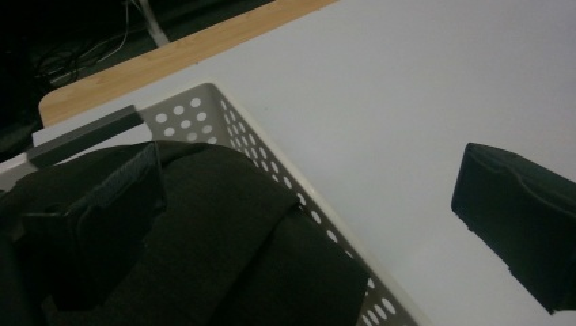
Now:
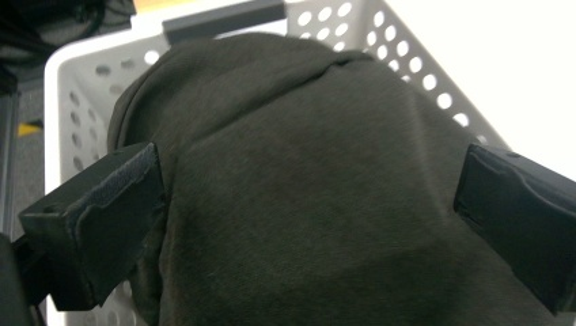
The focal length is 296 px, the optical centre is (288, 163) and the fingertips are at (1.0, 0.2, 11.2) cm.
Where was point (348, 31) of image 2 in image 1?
[208, 116]
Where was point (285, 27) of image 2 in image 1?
[147, 128]
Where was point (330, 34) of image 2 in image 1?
[193, 122]
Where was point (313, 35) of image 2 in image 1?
[177, 127]
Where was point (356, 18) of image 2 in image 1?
[210, 105]
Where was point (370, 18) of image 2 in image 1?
[219, 104]
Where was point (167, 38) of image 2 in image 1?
[32, 163]
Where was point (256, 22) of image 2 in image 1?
[120, 130]
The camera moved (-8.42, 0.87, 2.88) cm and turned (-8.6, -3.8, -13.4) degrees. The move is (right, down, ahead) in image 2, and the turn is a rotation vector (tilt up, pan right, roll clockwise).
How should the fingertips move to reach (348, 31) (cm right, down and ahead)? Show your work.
Match in image 1: (208, 116)
Lens distortion: small
Corrected for the turn = (208, 116) rotated by (8.6, 3.8, 13.4) degrees = (244, 55)
Shift in x = 244 - 348 = -104 px
Pixels from centre = 244 - 288 = -44 px
Depth = (focal length * move right - pixels from centre * move ahead) / shift = (296 * (-8.42) - (-44) * 2.88) / (-104) = (-2492.32 - (-126.72)) / (-104) = -2365.6 / (-104) = 22.7 cm
Right of the camera = (x - centre x) * depth / focal length = (348 - 288) * 22.7 / 296 = 4.6 cm
Down from the camera = (y - centre y) * depth / focal length = (31 - 163) * 22.7 / 296 = -10.1 cm
From the fingertips = (right, down, depth) - fingertips = (4.6, -10.1, 22.7) - (1.0, 0.2, 11.2) = (3.6, -10.3, 11.5) cm
Would closing now pinch that exact spot? no
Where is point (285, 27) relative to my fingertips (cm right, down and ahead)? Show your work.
Match in image 1: (147, 128)
Lens distortion: small
Corrected for the turn = (147, 128) rotated by (8.6, 3.8, 13.4) degrees = (183, 54)
Shift in x = 183 - 285 = -102 px
Pixels from centre = 183 - 288 = -105 px
Depth = (focal length * move right - pixels from centre * move ahead) / shift = (296 * (-8.42) - (-105) * 2.88) / (-102) = (-2492.32 - (-302.4)) / (-102) = -2189.92 / (-102) = 21.5 cm
Right of the camera = (x - centre x) * depth / focal length = (285 - 288) * 21.5 / 296 = -0.2 cm
Down from the camera = (y - centre y) * depth / focal length = (27 - 163) * 21.5 / 296 = -9.9 cm
From the fingertips = (right, down, depth) - fingertips = (-0.2, -9.9, 21.5) - (1.0, 0.2, 11.2) = (-1.2, -10.1, 10.3) cm
Would closing now pinch that exact spot? no
